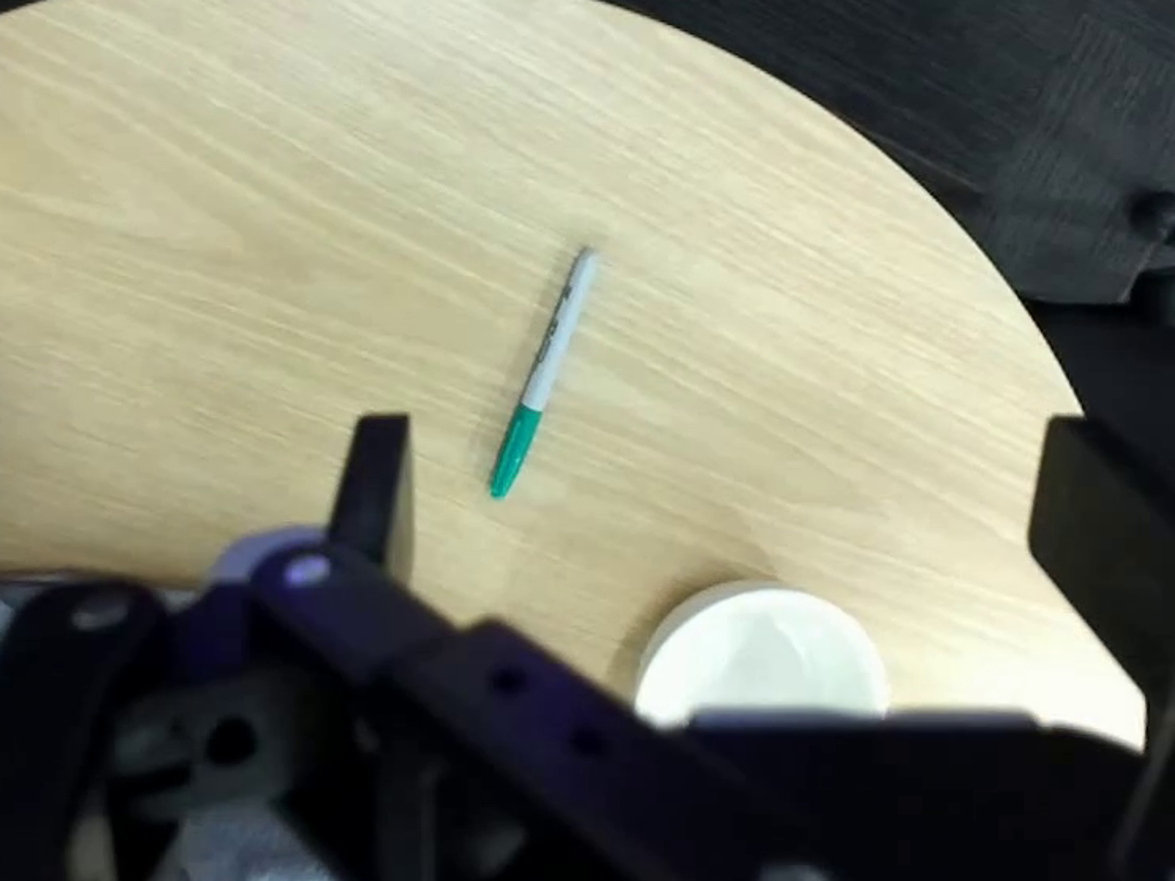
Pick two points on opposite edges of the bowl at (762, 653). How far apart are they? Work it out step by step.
Real size ≈ 12.1 cm
Edge pixels: (640, 658), (874, 643)
Apparent size = sqrt((874 - 640)^2 + (658 - 643)^2) = 234 px
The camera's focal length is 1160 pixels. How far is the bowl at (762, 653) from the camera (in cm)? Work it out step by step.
Depth = focal length * real size / apparent size = 1160 * 12.1 / 234 = 60.0 cm
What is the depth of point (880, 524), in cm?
64.9
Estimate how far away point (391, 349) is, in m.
0.577
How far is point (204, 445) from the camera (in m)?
0.571
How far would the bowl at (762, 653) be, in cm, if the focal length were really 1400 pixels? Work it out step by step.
Depth = focal length * real size / apparent size = 1400 * 12.1 / 234 = 72.4 cm
